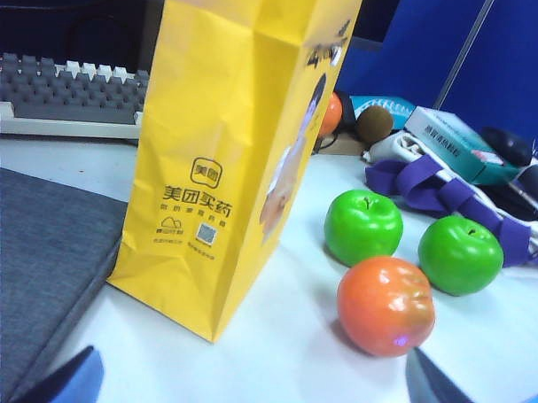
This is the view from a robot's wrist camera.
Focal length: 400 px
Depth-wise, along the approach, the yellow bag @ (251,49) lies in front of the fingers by 162 mm.
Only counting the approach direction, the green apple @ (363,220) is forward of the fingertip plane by 261 mm.
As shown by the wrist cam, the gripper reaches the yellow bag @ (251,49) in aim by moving up.
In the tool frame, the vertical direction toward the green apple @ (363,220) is down.
